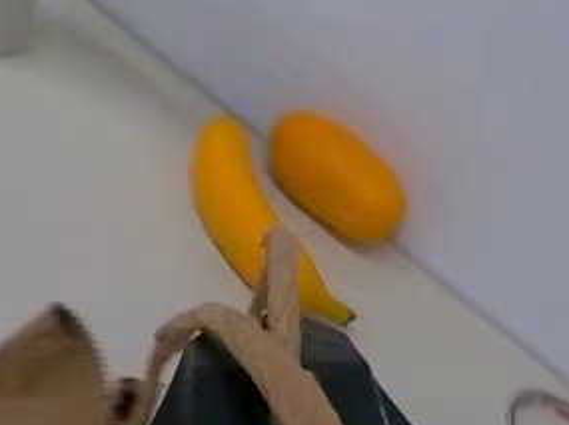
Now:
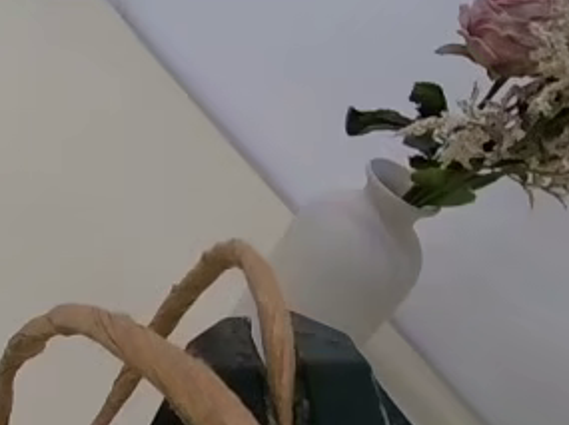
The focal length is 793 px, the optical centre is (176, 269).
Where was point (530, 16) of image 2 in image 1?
out of view
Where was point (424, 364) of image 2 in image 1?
[119, 31]
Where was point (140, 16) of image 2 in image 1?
out of view
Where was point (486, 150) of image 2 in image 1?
out of view
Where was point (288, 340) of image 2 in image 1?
on the gripper
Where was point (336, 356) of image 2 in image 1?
on the gripper
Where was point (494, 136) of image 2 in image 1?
out of view
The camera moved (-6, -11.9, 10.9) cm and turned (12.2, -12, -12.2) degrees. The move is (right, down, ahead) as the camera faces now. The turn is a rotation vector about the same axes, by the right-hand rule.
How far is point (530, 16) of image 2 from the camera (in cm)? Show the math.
Same point in image 1: out of view, so can't triangulate
Depth ≈ 31.7 cm
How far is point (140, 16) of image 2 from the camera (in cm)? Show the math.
Same point in image 1: out of view, so can't triangulate
Depth ≈ 78.4 cm
